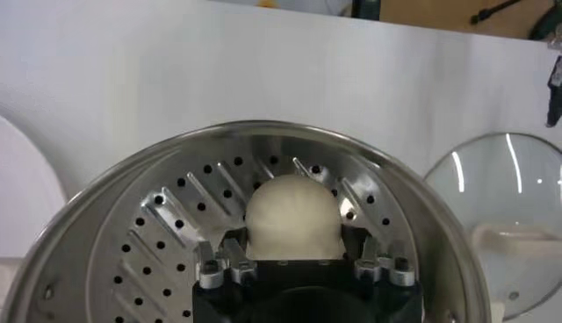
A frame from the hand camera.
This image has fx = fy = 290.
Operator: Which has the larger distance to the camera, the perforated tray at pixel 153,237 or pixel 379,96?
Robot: pixel 379,96
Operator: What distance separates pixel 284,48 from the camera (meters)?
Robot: 0.367
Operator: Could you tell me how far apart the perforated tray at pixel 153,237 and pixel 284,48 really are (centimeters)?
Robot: 27.0
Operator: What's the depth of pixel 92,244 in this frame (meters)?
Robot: 0.225
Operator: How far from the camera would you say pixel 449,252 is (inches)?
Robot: 7.6
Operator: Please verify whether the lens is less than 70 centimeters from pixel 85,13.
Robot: yep
